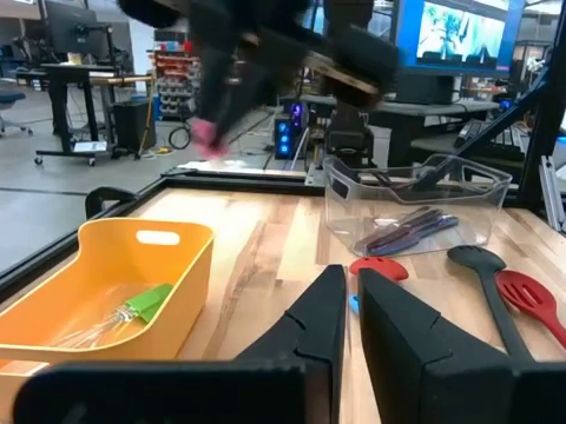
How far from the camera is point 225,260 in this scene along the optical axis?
499 millimetres

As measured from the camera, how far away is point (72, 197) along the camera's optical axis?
9.244 feet

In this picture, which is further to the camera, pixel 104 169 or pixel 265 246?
pixel 104 169

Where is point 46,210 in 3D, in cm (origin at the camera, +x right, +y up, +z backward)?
(-152.3, 1.1, -259.9)

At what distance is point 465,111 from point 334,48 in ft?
3.401

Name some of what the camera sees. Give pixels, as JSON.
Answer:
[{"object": "green handle", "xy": [149, 303]}]

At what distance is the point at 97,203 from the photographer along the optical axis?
2.210 feet

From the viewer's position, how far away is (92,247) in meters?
0.413

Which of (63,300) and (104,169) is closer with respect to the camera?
(63,300)

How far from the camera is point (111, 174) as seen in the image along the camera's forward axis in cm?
326.7

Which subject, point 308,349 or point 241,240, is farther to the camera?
point 241,240

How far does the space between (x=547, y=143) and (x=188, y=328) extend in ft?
2.305

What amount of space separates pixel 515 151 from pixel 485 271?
46.5 cm

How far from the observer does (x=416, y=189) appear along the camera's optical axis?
0.523m

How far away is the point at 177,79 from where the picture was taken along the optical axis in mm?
4213

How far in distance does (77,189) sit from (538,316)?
3.158 metres

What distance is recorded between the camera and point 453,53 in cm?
100.5

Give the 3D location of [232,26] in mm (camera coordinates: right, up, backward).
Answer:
(-27, 103, -215)
